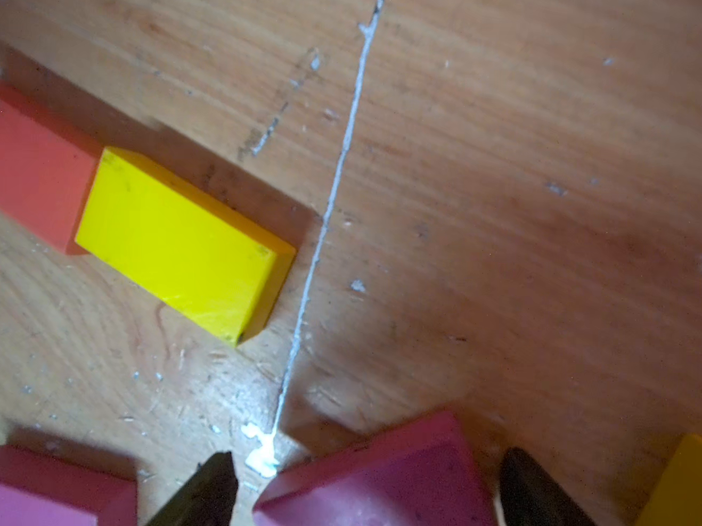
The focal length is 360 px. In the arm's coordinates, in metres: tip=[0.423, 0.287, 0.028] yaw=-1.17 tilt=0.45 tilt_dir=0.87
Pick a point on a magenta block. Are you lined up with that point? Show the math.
Magenta block: at (377, 512)
Spot straight below the gripper: (372, 473)
Error right in the picture ≈ 0.002 m
Error up in the picture ≈ -0.007 m
Picture right, in the arm's axes = (cos(yaw), sin(yaw)) = (cos(-1.17), sin(-1.17)) = (0.390, -0.921)
Picture up, in the arm's axes = (-sin(yaw), cos(yaw)) = (0.921, 0.390)
Move = error right × picture right + error up × picture up = 0.002 × (0.390, -0.921) + (-0.007) × (0.921, 0.390) = (-0.006, -0.005) m
Target = tip + move = (0.423, 0.287) + (-0.006, -0.005) = (0.417, 0.282) m
Length of the move = √((-0.006)² + (-0.005)²) = 0.008 m
Lined up (within 0.02 m)? 0.008 < 0.02, so yes
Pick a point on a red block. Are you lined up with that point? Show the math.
Red block: at (5, 147)
Spot straight below the gripper: (372, 473)
Error right in the picture ≈ -0.116 m
Error up in the picture ≈ 0.083 m
Picture right, in the arm's axes = (cos(yaw), sin(yaw)) = (cos(-1.17), sin(-1.17)) = (0.390, -0.921)
Picture up, in the arm's axes = (-sin(yaw), cos(yaw)) = (0.921, 0.390)
Move = error right × picture right + error up × picture up = -0.116 × (0.390, -0.921) + 0.083 × (0.921, 0.390) = (0.031, 0.139) m
Target = tip + move = (0.423, 0.287) + (0.031, 0.139) = (0.454, 0.426) m
Length of the move = √(0.031² + 0.139²) = 0.142 m
Lined up (within 0.02 m)? 0.142 ≥ 0.02, so no
